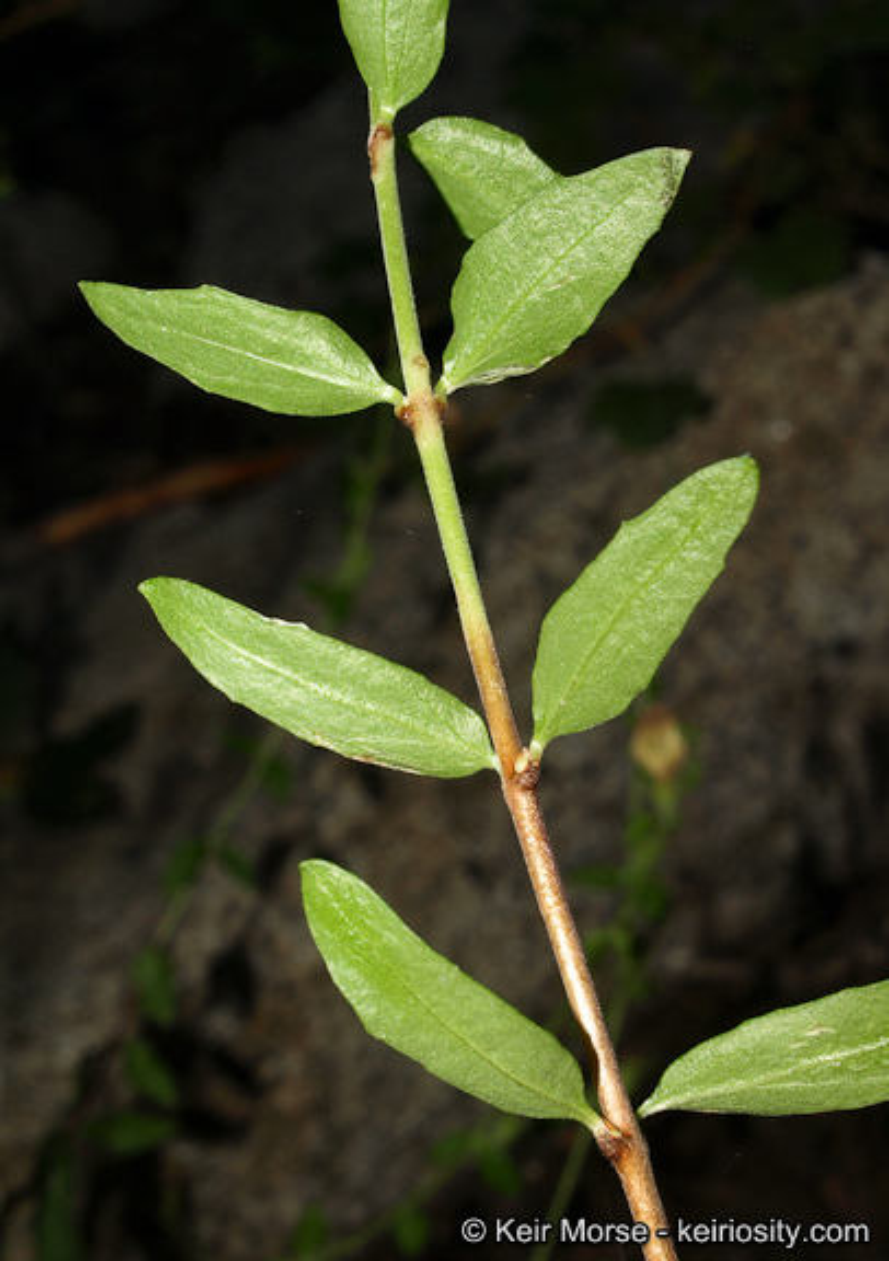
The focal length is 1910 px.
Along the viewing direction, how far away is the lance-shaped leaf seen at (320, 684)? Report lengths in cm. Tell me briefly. In this image, the depth of the lance-shaped leaf seen at (320, 684) is roughly 14.6 cm.
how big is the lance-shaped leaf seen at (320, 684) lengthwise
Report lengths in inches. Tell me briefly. The span of the lance-shaped leaf seen at (320, 684) along its longest direction is 1.2 in.
